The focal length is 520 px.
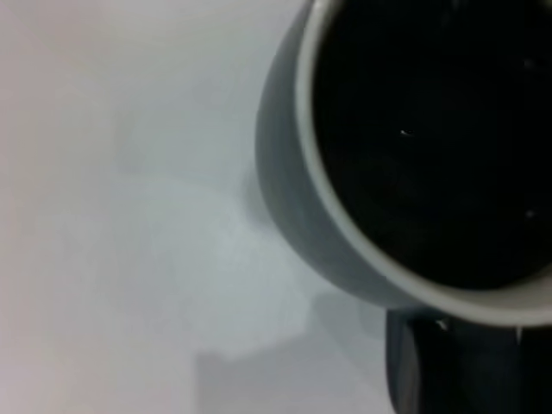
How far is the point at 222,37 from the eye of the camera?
203 millimetres

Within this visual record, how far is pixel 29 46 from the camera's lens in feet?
0.653

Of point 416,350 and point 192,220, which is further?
point 192,220

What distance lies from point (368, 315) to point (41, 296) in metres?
0.124

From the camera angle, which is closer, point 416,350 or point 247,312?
point 416,350

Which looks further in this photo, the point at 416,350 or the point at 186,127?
the point at 186,127

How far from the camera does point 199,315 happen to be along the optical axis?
20.0cm

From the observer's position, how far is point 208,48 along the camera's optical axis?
20.2cm

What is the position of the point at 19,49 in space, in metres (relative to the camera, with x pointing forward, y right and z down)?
(0.199, -0.095, -0.061)

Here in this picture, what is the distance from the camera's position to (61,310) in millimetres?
198

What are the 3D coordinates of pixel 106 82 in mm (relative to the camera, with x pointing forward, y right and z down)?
(200, -62, -49)

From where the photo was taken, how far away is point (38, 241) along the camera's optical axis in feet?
0.648

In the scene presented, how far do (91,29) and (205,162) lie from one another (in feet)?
0.216

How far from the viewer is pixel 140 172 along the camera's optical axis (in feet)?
0.657

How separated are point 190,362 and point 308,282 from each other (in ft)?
0.178

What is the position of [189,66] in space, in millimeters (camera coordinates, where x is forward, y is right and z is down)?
(202, -31, -55)

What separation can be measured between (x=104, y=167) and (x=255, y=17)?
82 mm

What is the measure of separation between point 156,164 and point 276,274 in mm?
62

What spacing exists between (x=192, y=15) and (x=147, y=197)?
0.237 feet

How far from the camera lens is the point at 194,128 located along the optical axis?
201mm

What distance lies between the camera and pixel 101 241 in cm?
19.9
